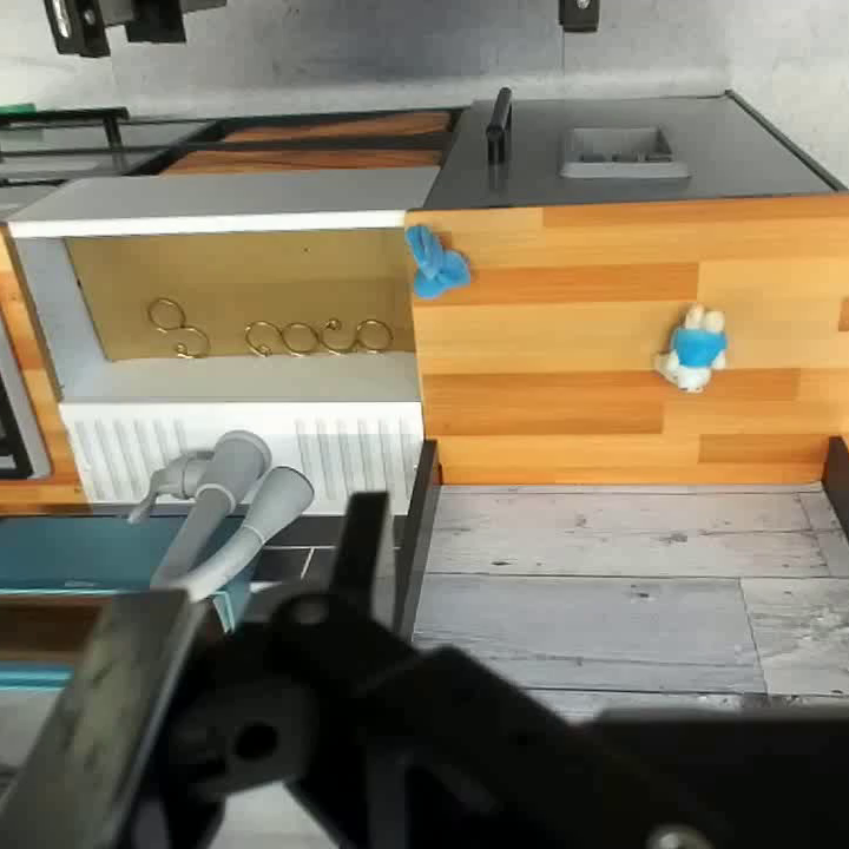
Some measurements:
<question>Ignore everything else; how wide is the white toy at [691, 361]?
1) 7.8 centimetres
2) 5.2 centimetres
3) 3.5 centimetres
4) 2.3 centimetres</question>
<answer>2</answer>
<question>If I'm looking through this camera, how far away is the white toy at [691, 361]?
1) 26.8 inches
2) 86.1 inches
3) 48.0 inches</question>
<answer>1</answer>
